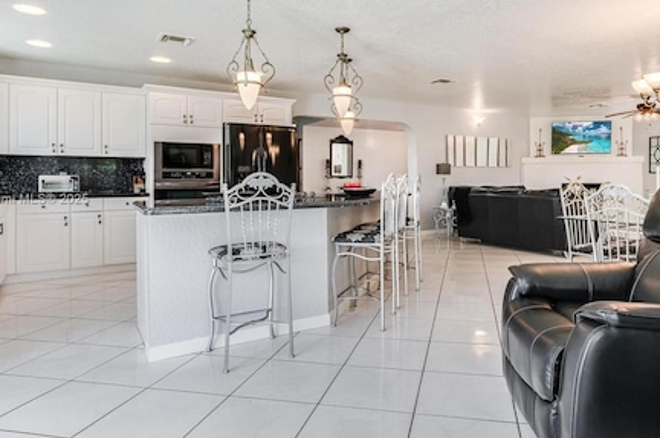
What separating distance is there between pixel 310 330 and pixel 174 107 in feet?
12.5

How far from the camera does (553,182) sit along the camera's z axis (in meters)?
9.69

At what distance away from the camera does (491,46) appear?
4.62m

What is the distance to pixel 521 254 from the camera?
662cm

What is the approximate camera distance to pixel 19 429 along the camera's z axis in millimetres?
2245

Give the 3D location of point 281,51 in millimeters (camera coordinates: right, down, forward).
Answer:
(-498, -1811, 5011)

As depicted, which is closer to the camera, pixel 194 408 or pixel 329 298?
pixel 194 408

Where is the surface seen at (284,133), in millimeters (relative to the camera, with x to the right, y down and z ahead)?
(-594, -1188, 6474)

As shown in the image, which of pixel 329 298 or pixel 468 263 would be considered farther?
pixel 468 263

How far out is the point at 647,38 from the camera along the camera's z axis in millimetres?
4212

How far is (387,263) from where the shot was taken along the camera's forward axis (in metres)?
6.07

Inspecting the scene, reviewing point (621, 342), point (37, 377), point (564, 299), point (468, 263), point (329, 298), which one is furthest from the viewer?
point (468, 263)

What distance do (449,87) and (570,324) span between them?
5621mm

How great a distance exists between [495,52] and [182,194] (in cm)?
407

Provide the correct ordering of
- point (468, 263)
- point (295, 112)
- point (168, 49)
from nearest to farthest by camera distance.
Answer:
point (168, 49)
point (468, 263)
point (295, 112)

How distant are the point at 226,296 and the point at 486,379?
5.71ft

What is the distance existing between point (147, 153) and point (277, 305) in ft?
11.7

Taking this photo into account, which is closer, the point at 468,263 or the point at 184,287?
the point at 184,287

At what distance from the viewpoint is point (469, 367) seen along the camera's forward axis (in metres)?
2.69

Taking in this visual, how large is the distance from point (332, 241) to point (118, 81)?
430 cm

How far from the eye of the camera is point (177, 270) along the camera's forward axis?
3.09 meters

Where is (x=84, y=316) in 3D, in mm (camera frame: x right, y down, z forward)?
(-1957, 783, 4054)

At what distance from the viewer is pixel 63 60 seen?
5.71 m
